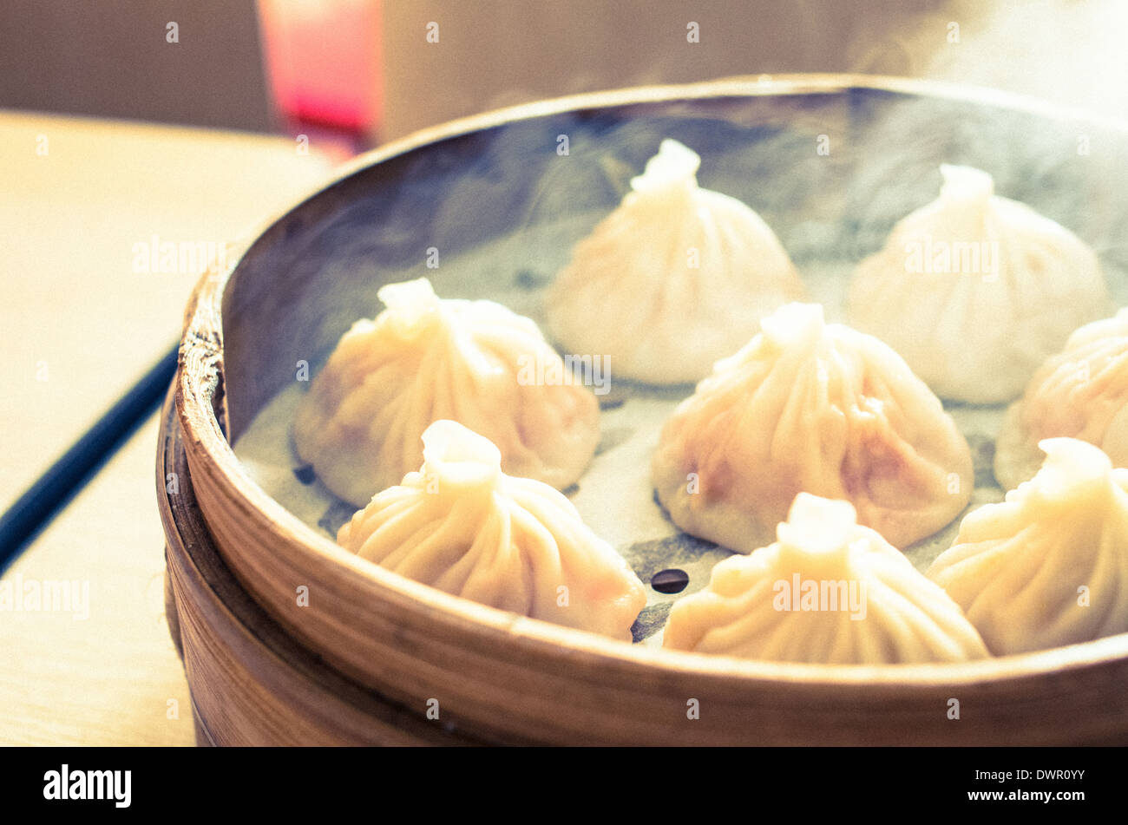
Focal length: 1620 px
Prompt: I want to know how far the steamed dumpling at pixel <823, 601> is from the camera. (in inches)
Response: About 10.0 inches

